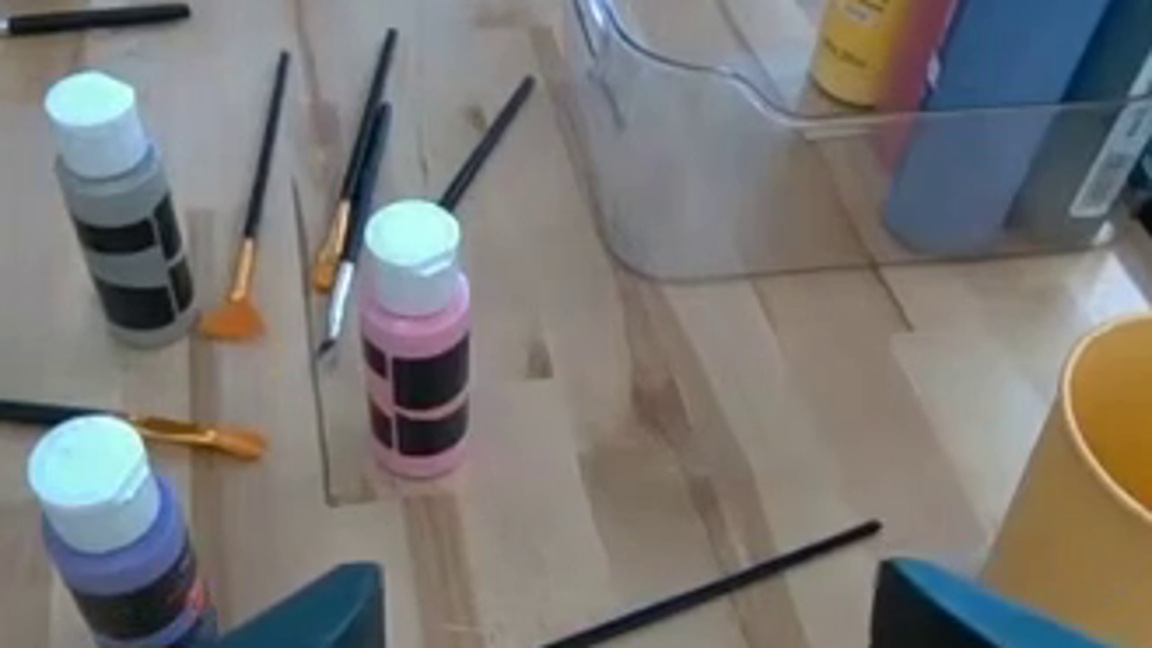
Q1. Quick check: width of the pink bottle? Reply in plain English.
A1. Something like 34 mm.

Q2. Can you tell how far the pink bottle is from the camera? Reply in plain English.
A2. 332 mm from the camera.

